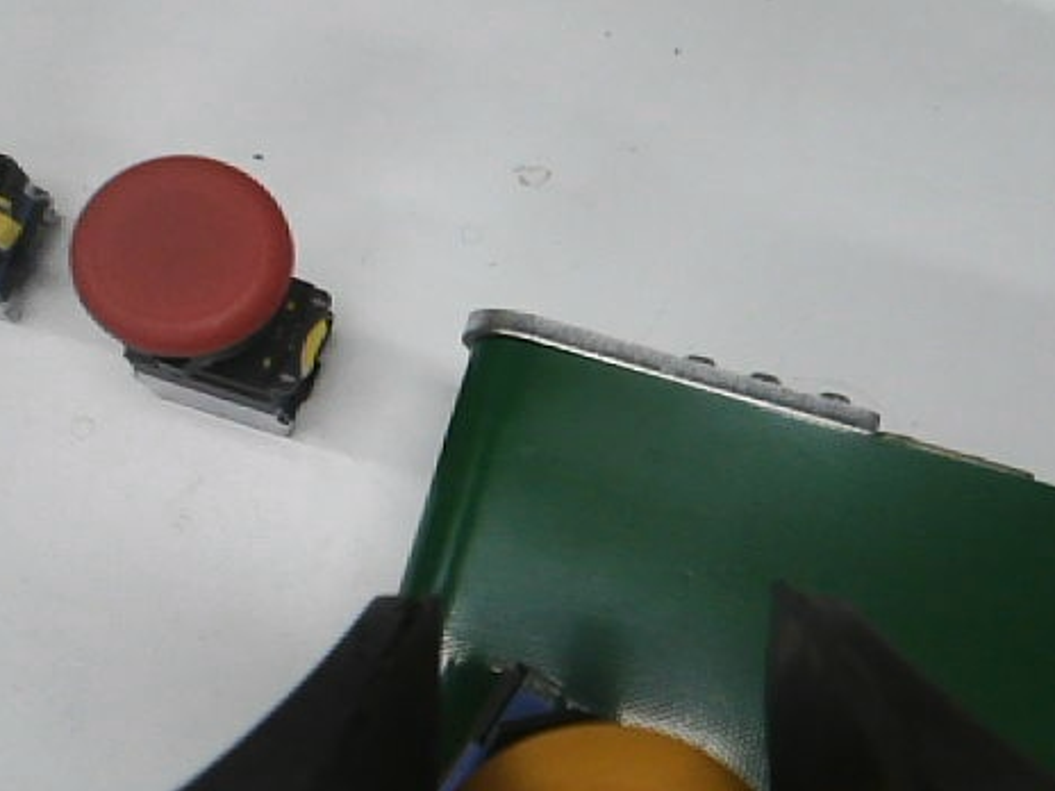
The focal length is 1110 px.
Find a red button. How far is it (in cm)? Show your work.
Pixel: (180, 244)
Opposite edges: (181, 157), (181, 355)
Span in the image = 355 - 157 = 198 px
Physical span ≈ 3.7 cm
Distance = focal length * physical span / span in the image = 1110 * 3.7 / 198 = 20.7 cm
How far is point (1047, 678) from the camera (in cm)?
20.9
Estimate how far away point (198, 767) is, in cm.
24.9
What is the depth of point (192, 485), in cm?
26.4
